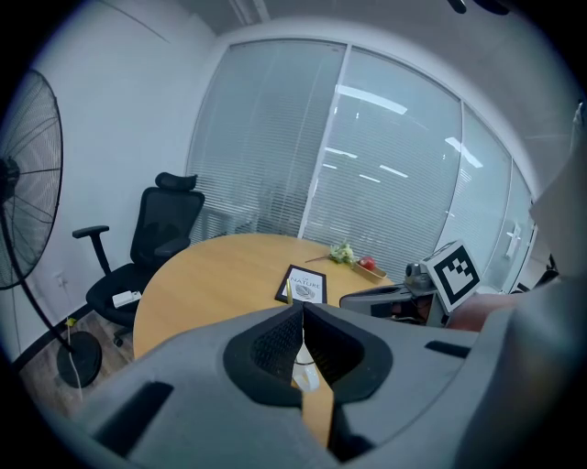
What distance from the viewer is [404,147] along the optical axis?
2.274 feet

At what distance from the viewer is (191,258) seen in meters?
0.412

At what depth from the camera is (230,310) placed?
0.286 m

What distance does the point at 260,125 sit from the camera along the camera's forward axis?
0.776m

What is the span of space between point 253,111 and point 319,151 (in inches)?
21.95

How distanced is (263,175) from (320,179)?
0.376 metres

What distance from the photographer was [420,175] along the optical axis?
2.375ft

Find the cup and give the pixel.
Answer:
(305, 374)

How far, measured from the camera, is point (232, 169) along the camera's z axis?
34.58 inches

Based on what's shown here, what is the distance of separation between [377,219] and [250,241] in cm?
79.9

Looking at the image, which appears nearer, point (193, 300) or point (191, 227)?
point (193, 300)

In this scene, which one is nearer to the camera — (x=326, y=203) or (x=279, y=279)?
(x=279, y=279)

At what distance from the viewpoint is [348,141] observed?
2.438ft

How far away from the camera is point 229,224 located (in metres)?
1.001

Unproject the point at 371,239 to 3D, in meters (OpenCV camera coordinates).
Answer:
(0.513, 0.031, 0.886)

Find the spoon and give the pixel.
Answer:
(289, 294)

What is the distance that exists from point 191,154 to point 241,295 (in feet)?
3.935

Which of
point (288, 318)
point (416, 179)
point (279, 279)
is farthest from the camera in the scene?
point (416, 179)

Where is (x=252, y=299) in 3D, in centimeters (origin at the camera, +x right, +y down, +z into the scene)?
(-11.6, 17.3, 34.0)
